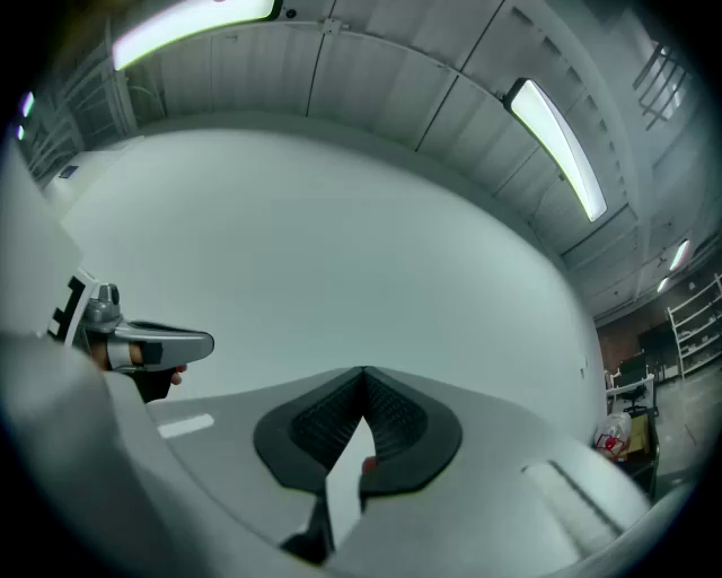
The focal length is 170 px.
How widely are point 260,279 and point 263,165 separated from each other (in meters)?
0.435

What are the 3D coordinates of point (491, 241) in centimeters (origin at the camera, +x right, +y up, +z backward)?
(62.1, 22.2, -71.7)

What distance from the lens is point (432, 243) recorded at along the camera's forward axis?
577 mm

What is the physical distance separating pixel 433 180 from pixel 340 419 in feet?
3.156

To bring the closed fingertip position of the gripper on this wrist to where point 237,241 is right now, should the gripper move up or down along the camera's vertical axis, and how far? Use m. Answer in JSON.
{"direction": "up", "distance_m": 0.172}

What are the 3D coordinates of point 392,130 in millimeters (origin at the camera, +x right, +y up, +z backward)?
(145, 866, -746)

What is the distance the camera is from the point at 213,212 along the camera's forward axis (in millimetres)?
370

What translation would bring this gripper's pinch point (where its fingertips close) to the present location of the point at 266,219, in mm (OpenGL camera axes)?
(-272, 239, -314)

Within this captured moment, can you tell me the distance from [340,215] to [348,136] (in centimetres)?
54.6

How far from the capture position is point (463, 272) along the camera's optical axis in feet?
1.922

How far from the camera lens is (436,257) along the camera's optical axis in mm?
563

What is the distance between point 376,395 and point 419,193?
75.8 cm

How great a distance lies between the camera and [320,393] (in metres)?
0.071

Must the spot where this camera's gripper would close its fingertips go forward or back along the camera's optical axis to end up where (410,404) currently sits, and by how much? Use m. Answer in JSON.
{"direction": "back", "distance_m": 0.042}

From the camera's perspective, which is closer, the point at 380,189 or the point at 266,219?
the point at 266,219

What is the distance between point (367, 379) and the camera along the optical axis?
0.317 feet

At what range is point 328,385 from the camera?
80mm

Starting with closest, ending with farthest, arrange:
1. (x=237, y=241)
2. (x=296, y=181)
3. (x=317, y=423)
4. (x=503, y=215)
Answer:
1. (x=317, y=423)
2. (x=237, y=241)
3. (x=296, y=181)
4. (x=503, y=215)

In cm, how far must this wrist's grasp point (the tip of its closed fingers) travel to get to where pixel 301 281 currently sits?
33.9

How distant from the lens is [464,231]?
2.182ft

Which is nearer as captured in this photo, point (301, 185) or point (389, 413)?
point (389, 413)

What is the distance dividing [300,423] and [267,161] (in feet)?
2.420

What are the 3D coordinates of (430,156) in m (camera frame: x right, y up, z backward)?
(0.382, 0.769, -0.831)

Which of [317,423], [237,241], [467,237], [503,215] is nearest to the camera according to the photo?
[317,423]

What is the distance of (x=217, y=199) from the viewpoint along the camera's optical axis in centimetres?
38.3

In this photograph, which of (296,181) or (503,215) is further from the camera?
(503,215)

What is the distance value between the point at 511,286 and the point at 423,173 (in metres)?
0.696
